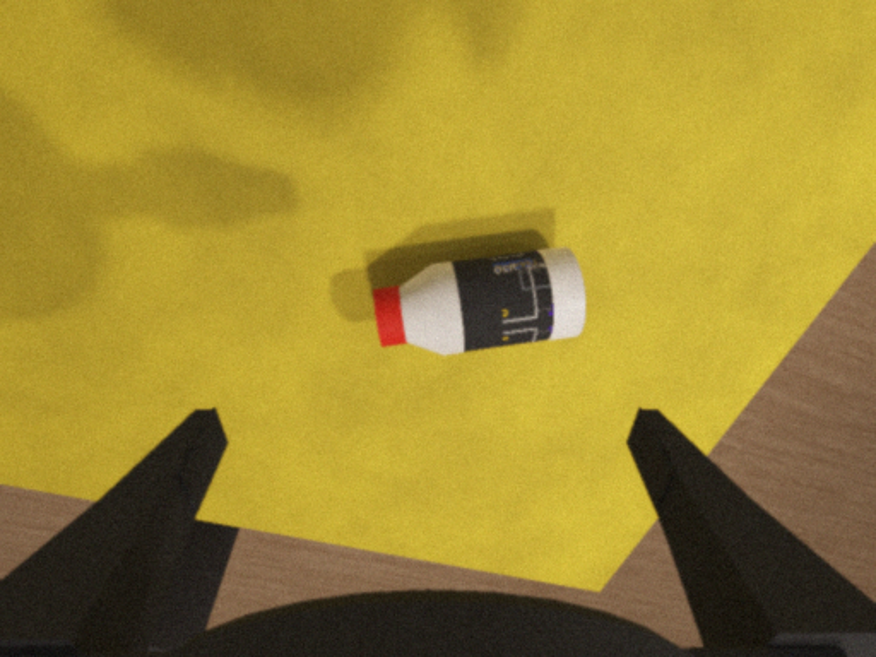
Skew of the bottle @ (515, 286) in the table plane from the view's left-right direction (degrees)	6°
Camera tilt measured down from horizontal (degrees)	63°
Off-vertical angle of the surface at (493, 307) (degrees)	71°
